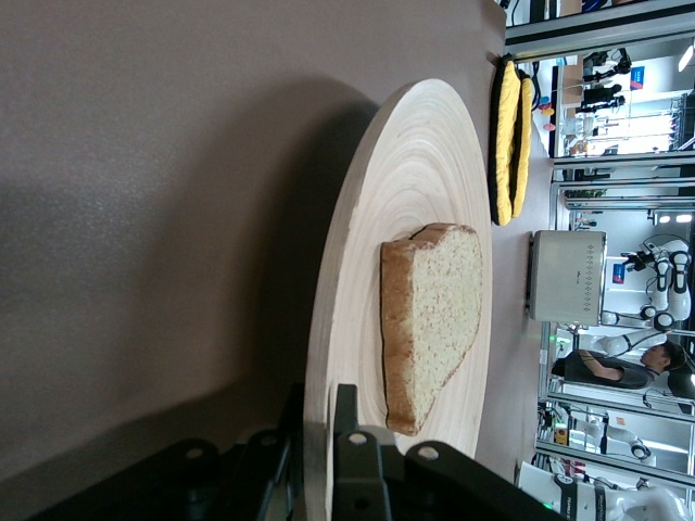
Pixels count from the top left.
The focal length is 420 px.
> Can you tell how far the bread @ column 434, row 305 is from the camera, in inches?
around 10 in
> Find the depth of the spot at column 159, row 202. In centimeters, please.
around 13 cm
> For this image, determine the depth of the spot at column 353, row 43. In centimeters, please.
around 23 cm
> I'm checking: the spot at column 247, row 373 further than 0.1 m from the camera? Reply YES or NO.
YES
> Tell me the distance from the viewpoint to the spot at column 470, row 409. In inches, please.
around 14 in
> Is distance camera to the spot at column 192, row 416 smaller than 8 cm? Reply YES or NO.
NO
